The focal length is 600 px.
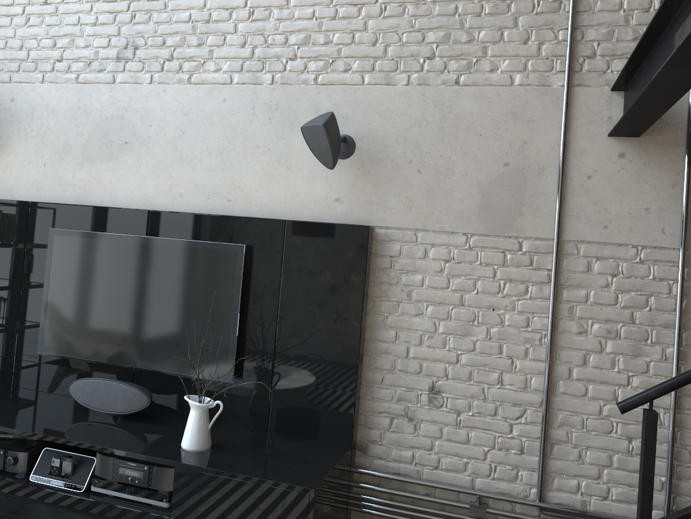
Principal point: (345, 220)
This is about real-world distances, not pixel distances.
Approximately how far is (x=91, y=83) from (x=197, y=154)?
93 cm

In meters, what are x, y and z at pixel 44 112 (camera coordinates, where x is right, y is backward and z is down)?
(-1.97, -3.92, -0.71)

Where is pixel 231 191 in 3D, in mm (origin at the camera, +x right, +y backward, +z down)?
(-676, -3530, -171)

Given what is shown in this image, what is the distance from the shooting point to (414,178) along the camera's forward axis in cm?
324

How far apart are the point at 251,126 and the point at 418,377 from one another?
5.61 feet

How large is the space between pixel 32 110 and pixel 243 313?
204 cm

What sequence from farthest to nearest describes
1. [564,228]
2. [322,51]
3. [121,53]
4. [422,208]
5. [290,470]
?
[121,53], [322,51], [422,208], [564,228], [290,470]

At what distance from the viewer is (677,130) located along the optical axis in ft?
9.53

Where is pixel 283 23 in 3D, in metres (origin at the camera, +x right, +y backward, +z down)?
(-0.36, -3.50, -1.15)

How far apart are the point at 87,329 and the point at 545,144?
9.23 feet

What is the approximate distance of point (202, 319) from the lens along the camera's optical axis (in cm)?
336

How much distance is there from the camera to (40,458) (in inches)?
121

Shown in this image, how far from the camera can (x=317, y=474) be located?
275 cm

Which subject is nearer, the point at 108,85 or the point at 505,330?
the point at 505,330

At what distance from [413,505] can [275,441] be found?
79 cm

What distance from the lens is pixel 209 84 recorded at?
11.9ft

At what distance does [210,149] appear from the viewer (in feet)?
11.8

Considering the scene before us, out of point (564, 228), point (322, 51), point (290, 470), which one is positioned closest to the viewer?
point (290, 470)

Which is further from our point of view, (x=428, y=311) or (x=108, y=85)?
(x=108, y=85)

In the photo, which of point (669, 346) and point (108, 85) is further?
point (108, 85)

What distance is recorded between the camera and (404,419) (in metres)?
3.19

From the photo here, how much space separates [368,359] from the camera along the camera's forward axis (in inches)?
128

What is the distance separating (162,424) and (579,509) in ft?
7.17
